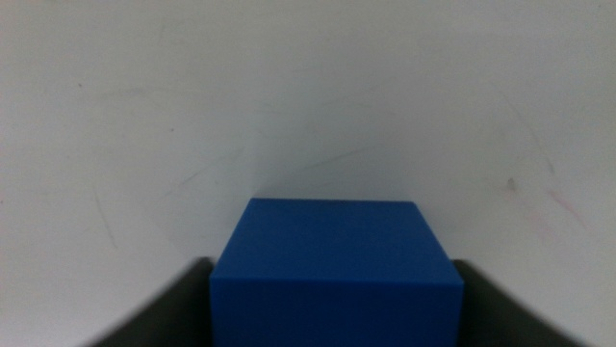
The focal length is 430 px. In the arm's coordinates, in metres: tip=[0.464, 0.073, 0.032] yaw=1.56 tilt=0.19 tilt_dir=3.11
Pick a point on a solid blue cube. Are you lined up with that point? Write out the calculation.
Solid blue cube: pixel (334, 276)
Going straight down, the gripper lands at: (328, 293)
Gap right in the picture ≈ 0.000 m
Gap up in the picture ≈ 0.016 m
Picture right, in the arm's axes = (cos(yaw), sin(yaw)) = (cos(1.56), sin(1.56)) = (0.011, 1.000)
Picture up, in the arm's axes = (-sin(yaw), cos(yaw)) = (-1.000, 0.011)
Move = gap right × picture right + gap up × picture up = 0.000 × (0.011, 1.000) + 0.016 × (-1.000, 0.011) = (-0.016, 0.000) m
New position = tip + move = (0.464, 0.073) + (-0.016, 0.000) = (0.448, 0.073) m
Distance to move = √((-0.016)² + 0.000²) = 0.016 m
Lined up (within 0.02 m)? 0.016 < 0.02, so yes
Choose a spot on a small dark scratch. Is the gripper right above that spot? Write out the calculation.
Small dark scratch: pixel (106, 222)
Going straight down, the gripper lands at: (328, 293)
Gap right in the picture ≈ -0.071 m
Gap up in the picture ≈ 0.014 m
Picture right, in the arm's axes = (cos(yaw), sin(yaw)) = (cos(1.56), sin(1.56)) = (0.011, 1.000)
Picture up, in the arm's axes = (-sin(yaw), cos(yaw)) = (-1.000, 0.011)
Move = gap right × picture right + gap up × picture up = -0.071 × (0.011, 1.000) + 0.014 × (-1.000, 0.011) = (-0.015, -0.071) m
New position = tip + move = (0.464, 0.073) + (-0.015, -0.071) = (0.449, 0.002) m
Distance to move = √((-0.015)² + (-0.071)²) = 0.073 m
Lined up (within 0.02 m)? 0.073 ≥ 0.02, so no
